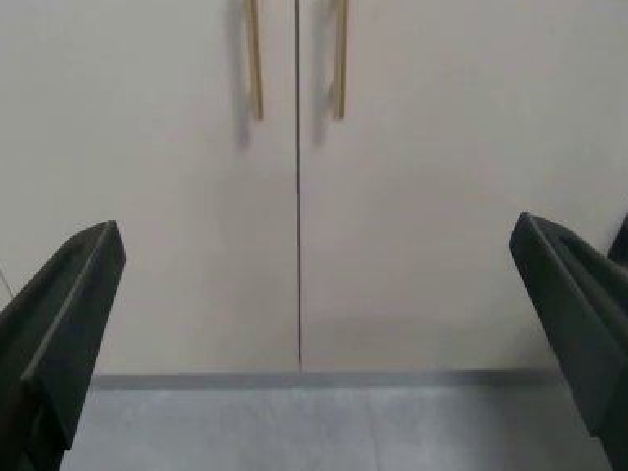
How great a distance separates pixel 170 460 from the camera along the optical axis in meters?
0.830

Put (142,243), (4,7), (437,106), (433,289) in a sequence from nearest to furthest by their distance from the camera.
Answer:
(4,7)
(437,106)
(142,243)
(433,289)

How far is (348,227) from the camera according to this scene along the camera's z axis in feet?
2.173

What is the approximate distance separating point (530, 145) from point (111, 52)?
458mm

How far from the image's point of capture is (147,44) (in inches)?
19.76

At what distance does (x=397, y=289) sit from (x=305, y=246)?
6.03 inches

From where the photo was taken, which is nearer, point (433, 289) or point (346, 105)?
point (346, 105)

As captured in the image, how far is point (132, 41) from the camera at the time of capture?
0.499m

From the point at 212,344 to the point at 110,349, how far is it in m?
0.157

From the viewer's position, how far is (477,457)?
0.851m

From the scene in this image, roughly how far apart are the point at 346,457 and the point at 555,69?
0.638 m

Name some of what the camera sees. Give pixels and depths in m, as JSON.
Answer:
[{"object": "cabinet doors", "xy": [446, 155], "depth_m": 0.607}]

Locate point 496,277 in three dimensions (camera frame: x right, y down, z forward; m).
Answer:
(0.250, 0.059, 0.737)

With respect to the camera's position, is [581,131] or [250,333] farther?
[250,333]

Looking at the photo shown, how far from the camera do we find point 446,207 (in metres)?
0.655

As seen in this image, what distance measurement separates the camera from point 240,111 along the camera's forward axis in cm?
55.4

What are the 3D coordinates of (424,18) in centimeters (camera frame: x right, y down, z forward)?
(10.4, -20.4, 50.9)

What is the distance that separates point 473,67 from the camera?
543 mm
